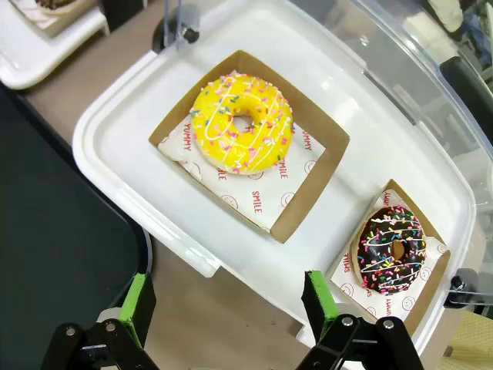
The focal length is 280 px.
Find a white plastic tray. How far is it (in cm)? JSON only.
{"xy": [115, 156], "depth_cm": 22.8}
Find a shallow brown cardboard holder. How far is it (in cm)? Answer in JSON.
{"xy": [309, 116], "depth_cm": 26.4}
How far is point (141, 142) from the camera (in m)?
0.237
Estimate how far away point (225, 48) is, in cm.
28.0
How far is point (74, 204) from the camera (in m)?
0.223
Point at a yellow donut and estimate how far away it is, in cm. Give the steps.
Pixel: (249, 152)
Edge pixels: (192, 128), (292, 119)
Size in pixels = √((292 − 192)² + (128 − 119)²) = 100 px
Real size ≈ 8.8 cm
Distance = focal length × real size ÷ size in pixels = 280 × 8.8 ÷ 100 = 24.6 cm
